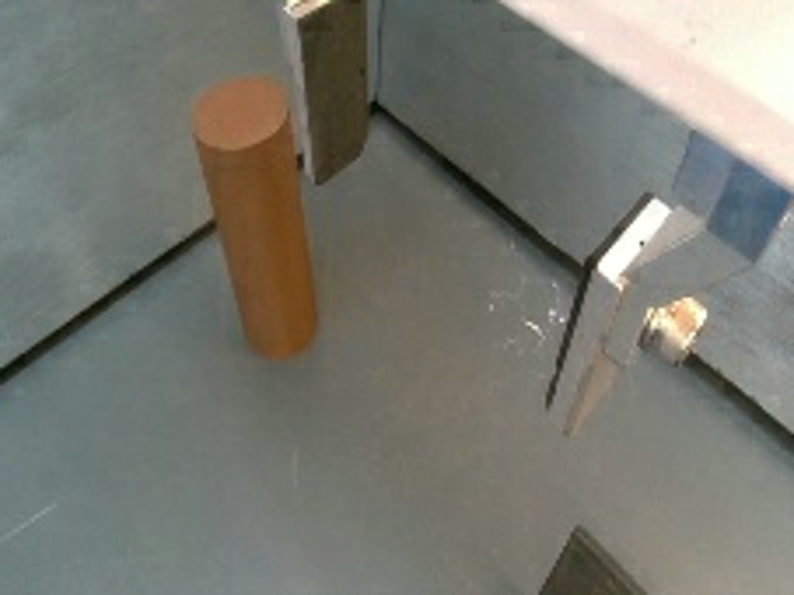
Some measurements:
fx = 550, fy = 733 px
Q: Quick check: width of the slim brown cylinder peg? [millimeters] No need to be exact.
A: Somewhere near 36mm.
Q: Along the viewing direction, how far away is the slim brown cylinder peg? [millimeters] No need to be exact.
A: Estimated at 220mm.
